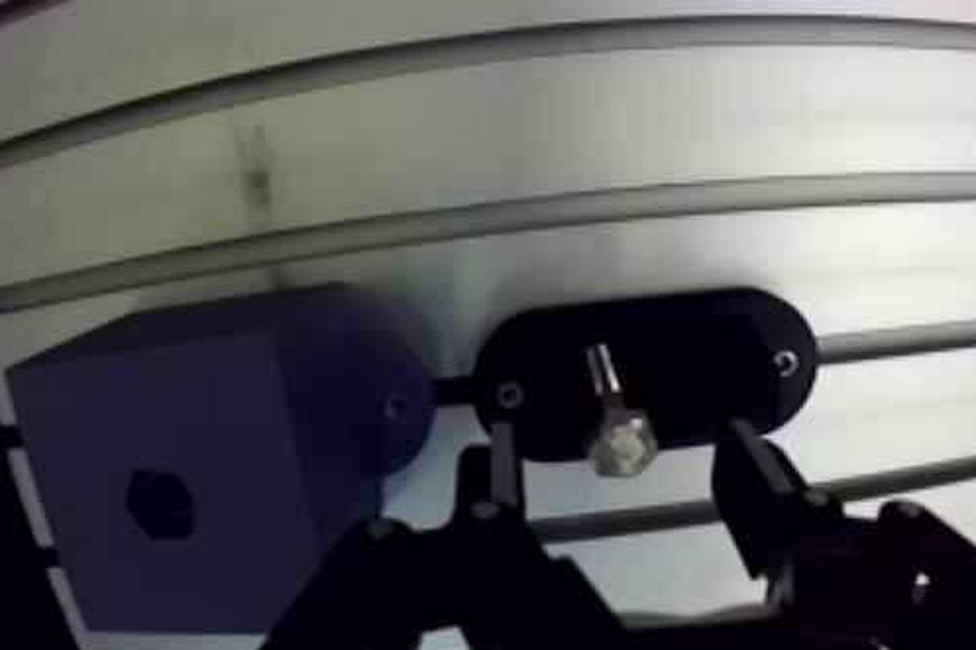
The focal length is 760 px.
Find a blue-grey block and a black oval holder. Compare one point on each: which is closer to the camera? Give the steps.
Blue-grey block: pixel (193, 425), depth ≈ 15.8 cm
Black oval holder: pixel (715, 352), depth ≈ 20.7 cm
Depths: 15.8 < 20.7
Closer: blue-grey block
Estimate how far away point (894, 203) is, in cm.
20.8
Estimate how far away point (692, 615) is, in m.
0.246
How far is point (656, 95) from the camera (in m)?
0.202
